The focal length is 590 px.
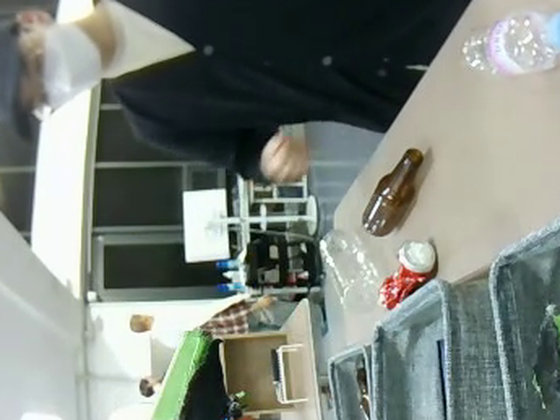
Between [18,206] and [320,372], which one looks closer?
[320,372]

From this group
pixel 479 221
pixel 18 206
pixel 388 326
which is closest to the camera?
pixel 479 221

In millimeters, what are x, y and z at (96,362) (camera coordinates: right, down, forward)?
(-1752, 1421, 5309)

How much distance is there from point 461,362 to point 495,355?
3.3 centimetres

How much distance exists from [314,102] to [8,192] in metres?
4.63

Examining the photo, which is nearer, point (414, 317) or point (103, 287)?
point (414, 317)

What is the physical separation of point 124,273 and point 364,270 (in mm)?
4801

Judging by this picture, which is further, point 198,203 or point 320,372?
point 198,203

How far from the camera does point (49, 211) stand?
17.359 feet

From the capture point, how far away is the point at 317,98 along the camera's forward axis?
1.00 m

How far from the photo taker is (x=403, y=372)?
2.497 ft

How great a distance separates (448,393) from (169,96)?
2.238 ft

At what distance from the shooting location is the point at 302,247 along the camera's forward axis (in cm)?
483.2

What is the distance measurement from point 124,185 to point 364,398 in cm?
497.5

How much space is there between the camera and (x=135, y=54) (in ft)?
3.02

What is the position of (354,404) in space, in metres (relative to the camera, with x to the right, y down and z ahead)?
(0.132, 0.362, 1.054)

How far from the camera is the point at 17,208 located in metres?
4.99

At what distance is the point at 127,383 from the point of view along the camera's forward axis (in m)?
5.28

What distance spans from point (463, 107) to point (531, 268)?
0.29 m

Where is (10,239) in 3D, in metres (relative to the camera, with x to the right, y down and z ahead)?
(-2.013, 0.218, 4.118)

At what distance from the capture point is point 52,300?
487.7 cm

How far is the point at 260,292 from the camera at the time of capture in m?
4.64

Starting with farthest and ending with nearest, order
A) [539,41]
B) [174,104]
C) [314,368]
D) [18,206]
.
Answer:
[18,206] → [314,368] → [174,104] → [539,41]
